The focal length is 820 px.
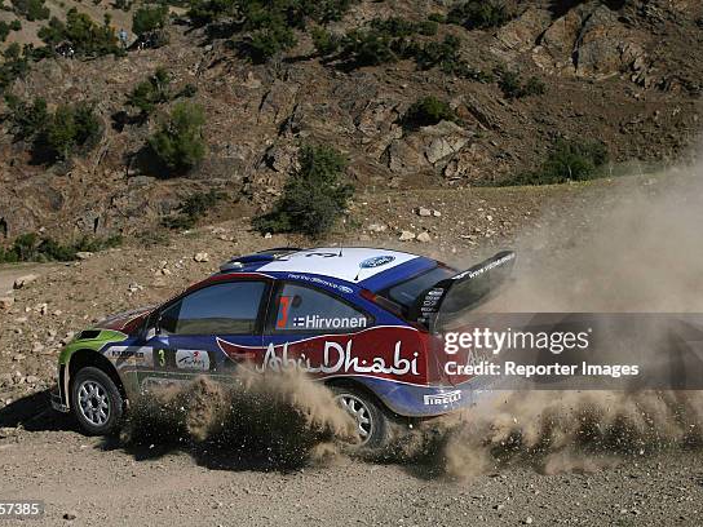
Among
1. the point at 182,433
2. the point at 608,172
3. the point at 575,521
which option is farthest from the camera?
the point at 608,172

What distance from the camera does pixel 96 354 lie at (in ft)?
24.8

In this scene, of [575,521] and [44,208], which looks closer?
[575,521]

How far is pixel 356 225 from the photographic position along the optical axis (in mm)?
13398

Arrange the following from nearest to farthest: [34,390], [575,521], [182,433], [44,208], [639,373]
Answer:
[575,521] → [639,373] → [182,433] → [34,390] → [44,208]

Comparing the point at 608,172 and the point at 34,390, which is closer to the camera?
the point at 34,390

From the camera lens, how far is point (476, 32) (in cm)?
3181

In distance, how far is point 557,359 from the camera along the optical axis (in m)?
5.94

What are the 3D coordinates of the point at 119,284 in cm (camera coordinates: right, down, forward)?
(-328, 30, 1162)

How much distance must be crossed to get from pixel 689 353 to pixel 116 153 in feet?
82.3

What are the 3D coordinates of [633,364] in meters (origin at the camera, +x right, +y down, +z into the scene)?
(2.01, 0.72, 5.82)

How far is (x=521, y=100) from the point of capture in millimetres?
28204

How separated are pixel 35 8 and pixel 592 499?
226 ft

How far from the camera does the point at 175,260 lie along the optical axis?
12170 millimetres

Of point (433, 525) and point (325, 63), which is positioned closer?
point (433, 525)

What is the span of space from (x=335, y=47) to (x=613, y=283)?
77.6ft

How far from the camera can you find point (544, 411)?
5.91 m

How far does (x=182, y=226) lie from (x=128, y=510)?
16626 mm

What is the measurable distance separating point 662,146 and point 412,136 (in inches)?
305

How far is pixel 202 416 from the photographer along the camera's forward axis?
6823 millimetres

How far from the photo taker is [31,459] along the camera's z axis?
7.32 m

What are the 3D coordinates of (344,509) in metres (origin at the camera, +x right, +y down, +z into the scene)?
(-0.05, 1.67, 5.55)

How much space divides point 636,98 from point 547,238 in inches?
683
